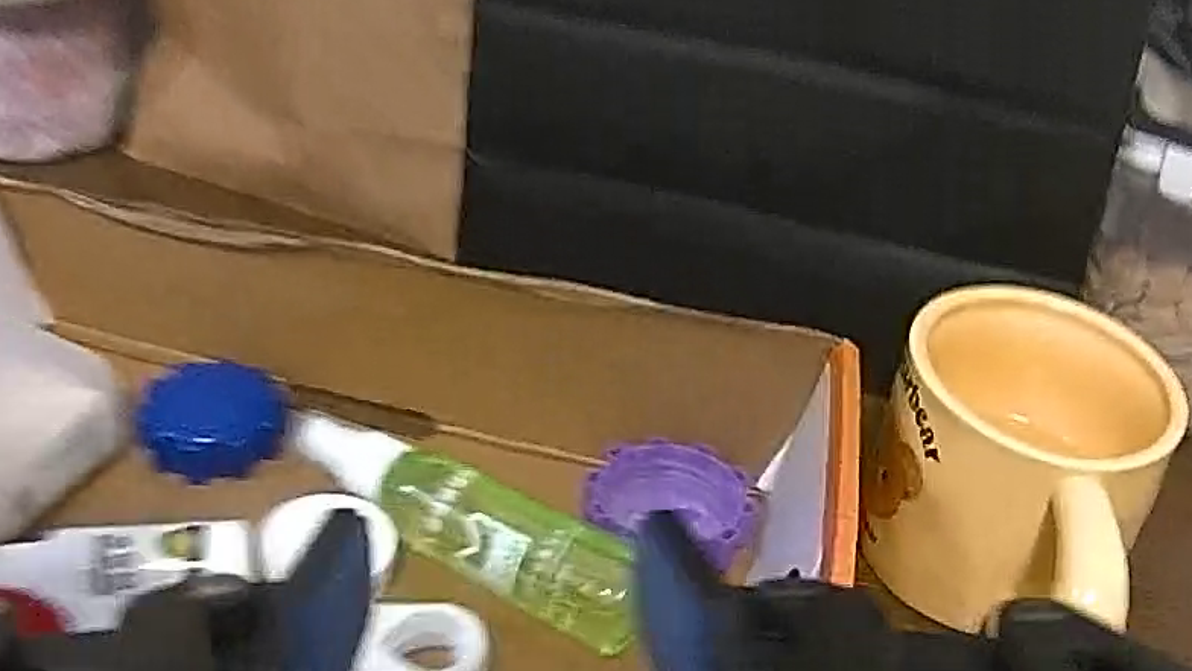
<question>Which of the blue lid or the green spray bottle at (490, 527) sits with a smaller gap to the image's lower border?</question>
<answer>the green spray bottle</answer>
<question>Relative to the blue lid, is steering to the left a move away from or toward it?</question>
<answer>toward</answer>
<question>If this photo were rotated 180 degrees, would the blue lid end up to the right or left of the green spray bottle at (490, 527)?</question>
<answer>right</answer>
